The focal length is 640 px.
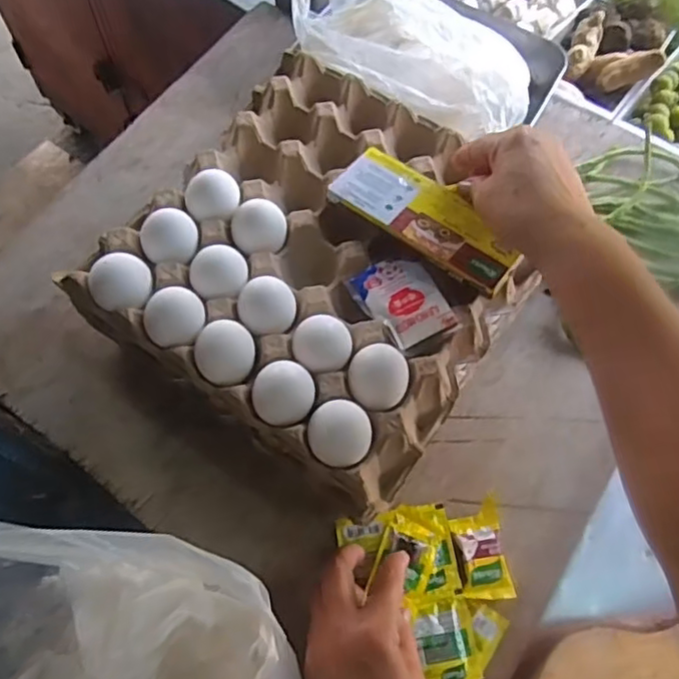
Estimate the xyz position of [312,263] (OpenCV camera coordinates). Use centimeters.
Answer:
(-2.1, -6.0, 50.3)

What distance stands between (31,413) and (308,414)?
0.27 meters

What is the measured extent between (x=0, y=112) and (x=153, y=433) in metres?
1.65

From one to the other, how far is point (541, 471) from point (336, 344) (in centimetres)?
20.9

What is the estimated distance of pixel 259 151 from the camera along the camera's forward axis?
53.9 cm

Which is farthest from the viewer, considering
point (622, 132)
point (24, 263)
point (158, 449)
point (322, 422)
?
point (622, 132)

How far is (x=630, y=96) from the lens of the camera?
2.466 feet

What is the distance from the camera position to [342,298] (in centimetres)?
49.2

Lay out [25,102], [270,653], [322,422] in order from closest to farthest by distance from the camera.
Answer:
[270,653]
[322,422]
[25,102]

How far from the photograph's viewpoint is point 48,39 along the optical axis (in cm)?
138.7

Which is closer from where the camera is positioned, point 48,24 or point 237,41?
point 237,41

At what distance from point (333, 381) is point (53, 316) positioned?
0.29m

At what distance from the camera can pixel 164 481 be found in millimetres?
521

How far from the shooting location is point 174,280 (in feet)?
1.52

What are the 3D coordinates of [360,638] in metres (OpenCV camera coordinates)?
(0.013, 0.182, 0.387)

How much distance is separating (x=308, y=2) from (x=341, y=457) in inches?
19.01

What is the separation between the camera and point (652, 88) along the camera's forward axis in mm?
753

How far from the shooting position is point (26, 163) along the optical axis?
173.0 cm

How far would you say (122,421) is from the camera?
53.6cm

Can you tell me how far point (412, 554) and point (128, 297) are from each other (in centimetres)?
27.8

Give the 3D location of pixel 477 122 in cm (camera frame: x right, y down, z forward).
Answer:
(12.8, -20.2, 59.0)

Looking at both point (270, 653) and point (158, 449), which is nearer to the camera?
point (270, 653)
